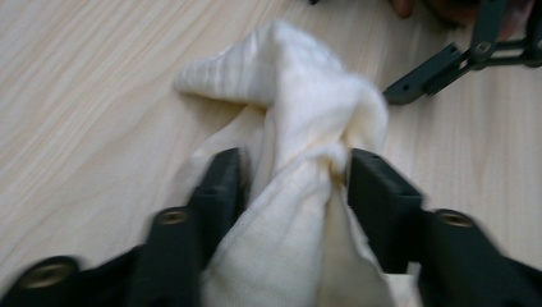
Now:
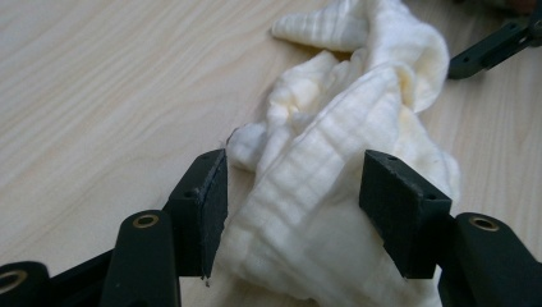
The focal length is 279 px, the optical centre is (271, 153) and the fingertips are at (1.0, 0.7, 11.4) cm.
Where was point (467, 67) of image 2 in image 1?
[408, 94]
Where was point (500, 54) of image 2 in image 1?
[442, 80]
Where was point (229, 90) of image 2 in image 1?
[127, 172]
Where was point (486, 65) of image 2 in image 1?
[429, 92]
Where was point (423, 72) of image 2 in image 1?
[357, 133]
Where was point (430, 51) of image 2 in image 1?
[362, 109]
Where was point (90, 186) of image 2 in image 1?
out of view
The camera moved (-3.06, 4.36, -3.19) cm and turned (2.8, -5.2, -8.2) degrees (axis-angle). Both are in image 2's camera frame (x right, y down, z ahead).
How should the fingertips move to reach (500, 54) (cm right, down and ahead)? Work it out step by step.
Match in image 1: (442, 80)
Lens distortion: small
Corrected for the turn = (442, 80) rotated by (-2.8, 5.2, 8.2) degrees = (485, 118)
Shift in y = 118 - 54 = 64 px
Pixels from centre = 118 - 153 = -35 px
Depth = (focal length * move down - pixels from centre * move ahead) / shift = (279 * 4.36 - (-35) * (-3.19)) / 64 = (1216.44 - 111.65) / 64 = 1104.79 / 64 = 17.3 cm
Right of the camera ≈ 14.4 cm
Down from the camera ≈ -6.2 cm
From the fingertips = (right, down, depth) - fingertips = (14.4, -6.2, 17.3) - (1.0, 0.7, 11.4) = (13.4, -6.9, 5.9) cm
Between the fingers? no
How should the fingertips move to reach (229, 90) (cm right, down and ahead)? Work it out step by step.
Match in image 1: (127, 172)
Lens distortion: small
Corrected for the turn = (127, 172) rotated by (-2.8, 5.2, 8.2) degrees = (155, 166)
Shift in y = 166 - 90 = 76 px
Pixels from centre = 166 - 153 = 13 px
Depth = (focal length * move down - pixels from centre * move ahead) / shift = (279 * 4.36 - 13 * (-3.19)) / 76 = (1216.44 - (-41.47)) / 76 = 1257.91 / 76 = 16.6 cm
Right of the camera = (x - centre x) * depth / focal length = (229 - 271) * 16.6 / 279 = -2.5 cm
Down from the camera = (y - centre y) * depth / focal length = (90 - 153) * 16.6 / 279 = -3.7 cm
From the fingertips = (right, down, depth) - fingertips = (-2.5, -3.7, 16.6) - (1.0, 0.7, 11.4) = (-3.5, -4.4, 5.2) cm
Between the fingers? no
